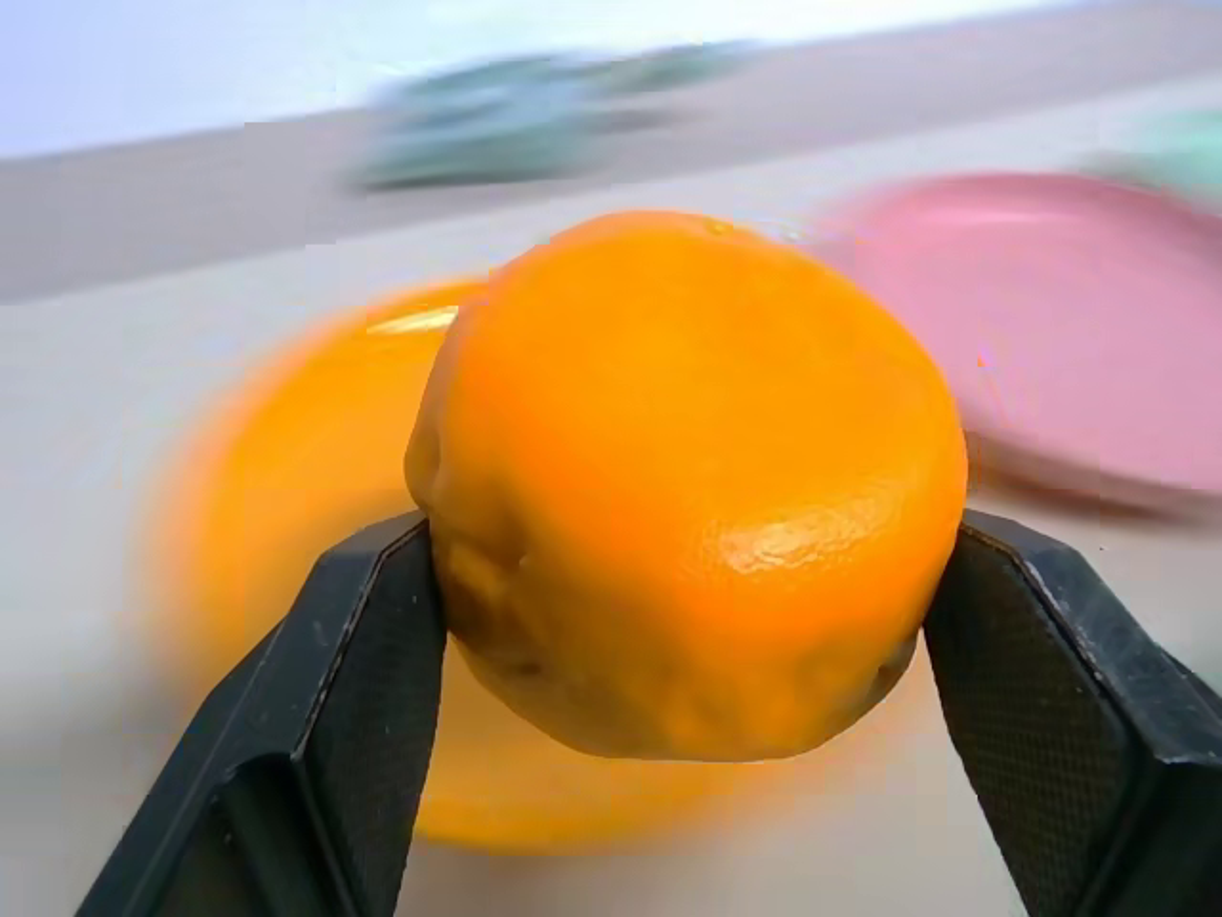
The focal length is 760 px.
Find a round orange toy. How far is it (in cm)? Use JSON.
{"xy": [690, 459], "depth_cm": 7.3}
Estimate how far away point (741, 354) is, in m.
0.082
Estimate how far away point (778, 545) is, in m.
0.070
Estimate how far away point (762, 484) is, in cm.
7.2
